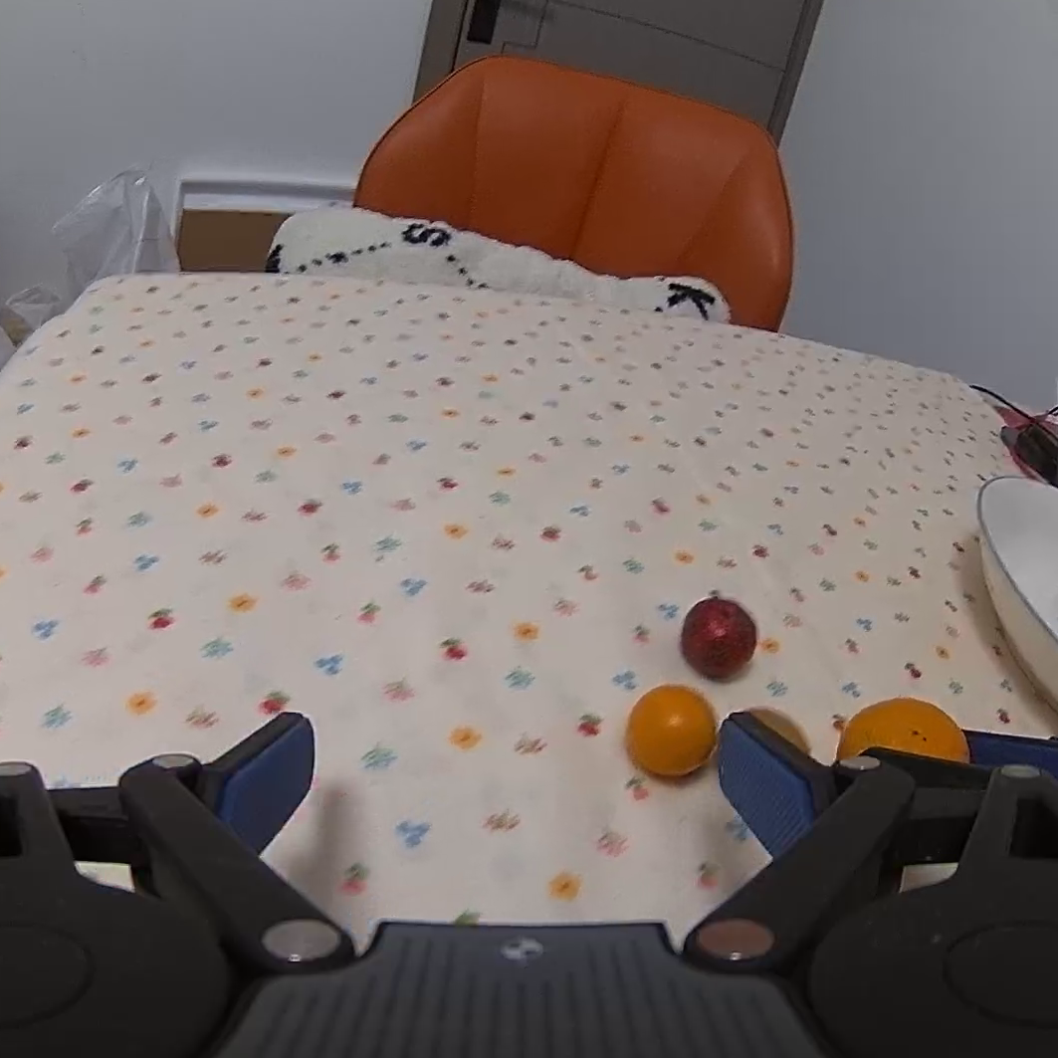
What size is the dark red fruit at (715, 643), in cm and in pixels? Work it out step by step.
Actual size ≈ 2.5 cm
Edge pixels: (705, 676), (730, 600)
Size in pixels = √((730 - 705)² + (676 - 600)²) = 80 px
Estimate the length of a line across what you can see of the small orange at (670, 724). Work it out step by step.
Actual size ≈ 2.5 cm
Edge pixels: (670, 685), (670, 776)
Size in pixels = 776 - 685 = 91 px
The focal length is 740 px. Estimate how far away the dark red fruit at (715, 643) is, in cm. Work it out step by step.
Distance from the camera = focal length × actual size / size in pixels = 740 × 2.5 / 80 = 23.1 cm
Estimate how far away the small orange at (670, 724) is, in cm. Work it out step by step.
Distance from the camera = focal length × actual size / size in pixels = 740 × 2.5 / 91 = 20.3 cm
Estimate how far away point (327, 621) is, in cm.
21.6
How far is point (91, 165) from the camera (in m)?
1.256
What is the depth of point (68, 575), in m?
0.203
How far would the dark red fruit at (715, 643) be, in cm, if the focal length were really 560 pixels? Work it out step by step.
Distance from the camera = focal length × actual size / size in pixels = 560 × 2.5 / 80 = 17.5 cm
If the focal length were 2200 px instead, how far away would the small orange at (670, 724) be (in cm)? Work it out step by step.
Distance from the camera = focal length × actual size / size in pixels = 2200 × 2.5 / 91 = 60.4 cm
